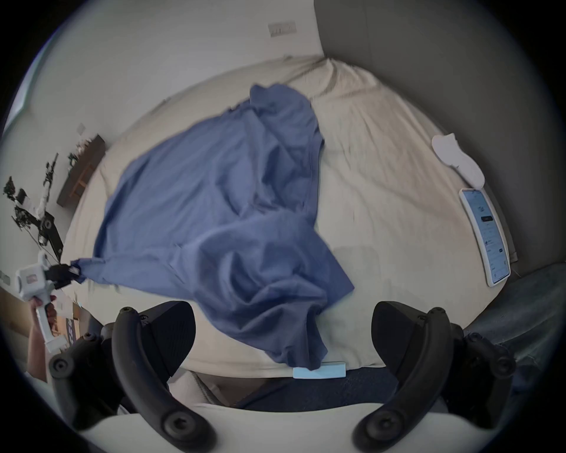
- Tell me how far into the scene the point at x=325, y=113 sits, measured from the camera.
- I'd estimate 29.6cm.
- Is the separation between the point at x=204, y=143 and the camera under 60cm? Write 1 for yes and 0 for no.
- 1
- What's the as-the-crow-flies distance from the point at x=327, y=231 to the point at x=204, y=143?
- I get 33.9cm.
